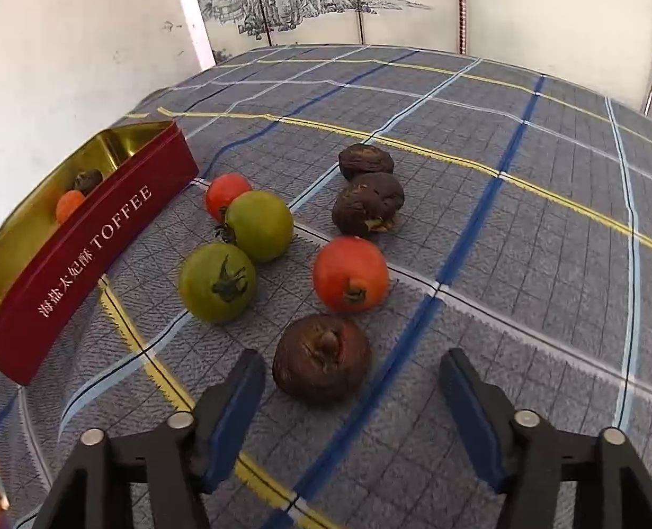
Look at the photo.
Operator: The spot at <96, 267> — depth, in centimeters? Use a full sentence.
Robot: The distance from the camera to the spot at <96, 267> is 19.0 centimeters.
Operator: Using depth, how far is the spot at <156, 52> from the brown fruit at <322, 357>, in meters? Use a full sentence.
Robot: The vector from the spot at <156, 52> to the brown fruit at <322, 357> has a length of 1.931 meters.
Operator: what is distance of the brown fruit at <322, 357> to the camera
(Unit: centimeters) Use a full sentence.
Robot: The brown fruit at <322, 357> has a depth from the camera of 11.2 centimeters.
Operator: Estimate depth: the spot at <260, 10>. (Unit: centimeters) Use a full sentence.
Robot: The range from the camera to the spot at <260, 10> is 111.4 centimeters.
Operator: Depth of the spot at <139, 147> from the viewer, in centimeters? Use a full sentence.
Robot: The z-distance from the camera to the spot at <139, 147> is 28.6 centimeters.
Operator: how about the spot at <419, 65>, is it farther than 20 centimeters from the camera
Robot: Yep.
